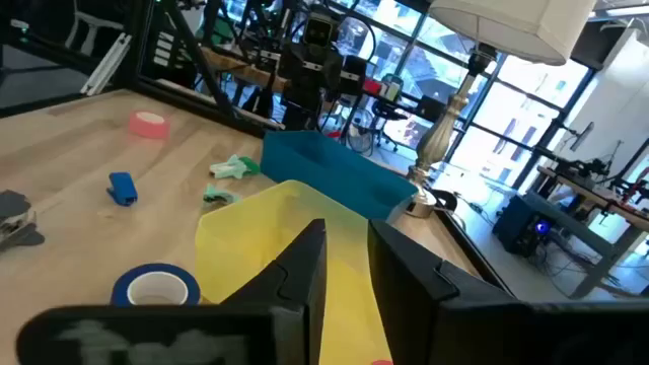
Listing the blue tape roll and the lamp by position from left to right, someone accidentally reversed the order. Which ended up last, the lamp or the blue tape roll?
the blue tape roll
To decrease the gap between the lamp and the blue stapler by moving only the lamp, do I sweep it right or left in the image?
left
Nudging the blue tape roll so it sits further from the image's vertical centre line means moving it which way, right or left?
left
In a NumPy image array indexed as img[row, col] with row 0 at the top, is the row index of the lamp larger than that of the blue stapler?
no
Relative to the blue tape roll, does the lamp belong to the foreground or the background of the shot?
the background
If the blue tape roll were picked up and set down right beside the lamp, would it have moved mostly away from the camera or toward the camera?
away from the camera
